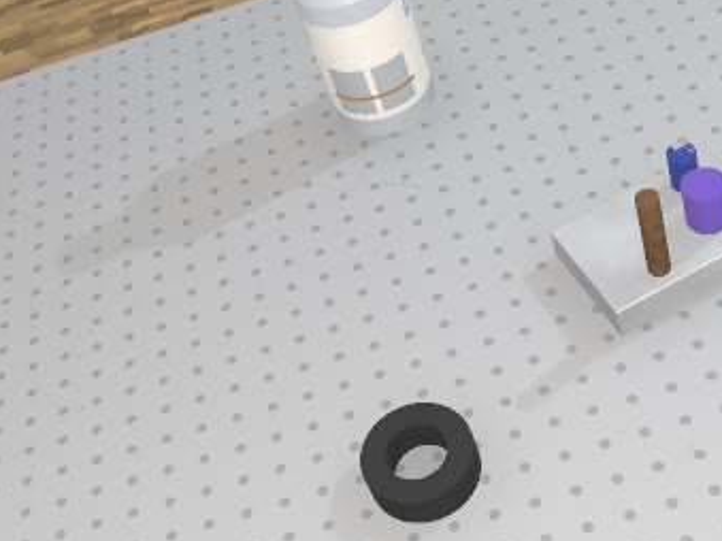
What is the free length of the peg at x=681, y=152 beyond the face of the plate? 24 mm
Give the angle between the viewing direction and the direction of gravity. 44 degrees
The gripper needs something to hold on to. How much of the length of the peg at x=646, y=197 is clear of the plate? 56 mm
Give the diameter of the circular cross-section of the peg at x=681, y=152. 16 mm
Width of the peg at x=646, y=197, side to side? 12 mm
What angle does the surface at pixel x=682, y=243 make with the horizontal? 0 degrees
